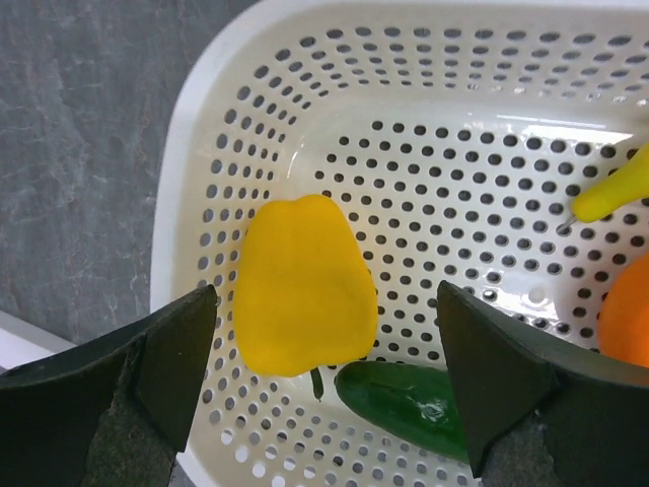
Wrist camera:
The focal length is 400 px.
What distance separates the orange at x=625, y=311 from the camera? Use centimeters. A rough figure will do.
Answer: It's 17 centimeters away.
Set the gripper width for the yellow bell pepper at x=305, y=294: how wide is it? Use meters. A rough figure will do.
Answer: 0.07 meters
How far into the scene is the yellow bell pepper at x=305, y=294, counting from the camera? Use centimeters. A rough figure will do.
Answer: About 18 centimeters.
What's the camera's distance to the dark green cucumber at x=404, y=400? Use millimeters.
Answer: The camera is 206 millimeters from the dark green cucumber at x=404, y=400.
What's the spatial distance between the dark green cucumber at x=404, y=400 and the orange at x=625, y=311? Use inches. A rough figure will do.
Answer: Roughly 4 inches in a straight line.
